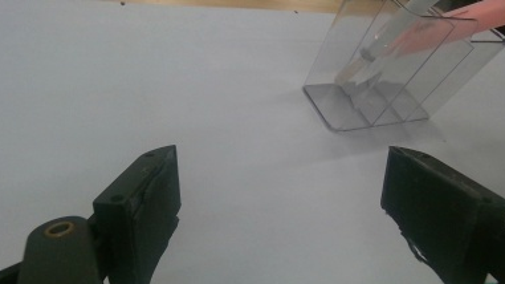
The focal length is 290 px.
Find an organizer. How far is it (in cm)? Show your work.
Pixel: (392, 90)
Endpoints: (313, 65), (483, 65)
Apparent size = 483 - 313 = 170 px
Real size ≈ 13.5 cm
Depth = focal length * real size / apparent size = 290 * 13.5 / 170 = 23.0 cm
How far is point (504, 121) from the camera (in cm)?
32.4
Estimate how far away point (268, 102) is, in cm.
24.2
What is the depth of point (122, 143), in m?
0.183
